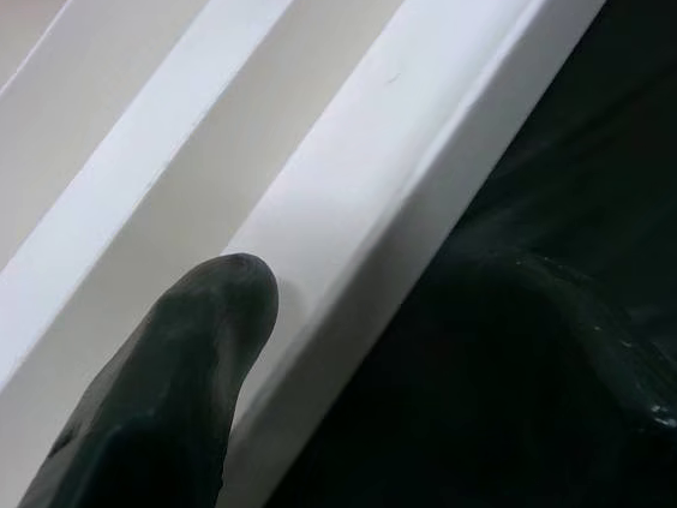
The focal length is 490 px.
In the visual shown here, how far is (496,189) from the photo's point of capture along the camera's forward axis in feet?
0.393

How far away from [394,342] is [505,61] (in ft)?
0.211

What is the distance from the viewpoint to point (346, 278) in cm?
9.4

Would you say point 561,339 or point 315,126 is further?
point 315,126

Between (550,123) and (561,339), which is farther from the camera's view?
(550,123)

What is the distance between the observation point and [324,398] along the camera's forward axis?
4.20 inches

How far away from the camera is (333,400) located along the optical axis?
11.0 centimetres

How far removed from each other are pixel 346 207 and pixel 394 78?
0.034m

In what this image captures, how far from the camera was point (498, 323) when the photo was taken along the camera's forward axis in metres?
0.087

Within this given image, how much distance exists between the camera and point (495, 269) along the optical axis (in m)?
0.088

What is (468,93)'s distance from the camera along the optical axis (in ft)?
0.323

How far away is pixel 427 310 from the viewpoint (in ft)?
0.364

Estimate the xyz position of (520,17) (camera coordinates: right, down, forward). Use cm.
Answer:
(3.7, -4.8, 9.7)

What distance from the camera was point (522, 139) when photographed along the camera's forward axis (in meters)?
0.121

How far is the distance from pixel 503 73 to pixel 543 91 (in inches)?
0.90

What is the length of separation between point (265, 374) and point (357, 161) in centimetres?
4.9

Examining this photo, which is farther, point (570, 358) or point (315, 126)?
point (315, 126)

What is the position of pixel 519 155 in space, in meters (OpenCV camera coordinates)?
(0.045, -0.025, 0.120)

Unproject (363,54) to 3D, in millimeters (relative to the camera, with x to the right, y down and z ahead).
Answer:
(6, -53, 127)

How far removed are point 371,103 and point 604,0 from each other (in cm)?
6.3
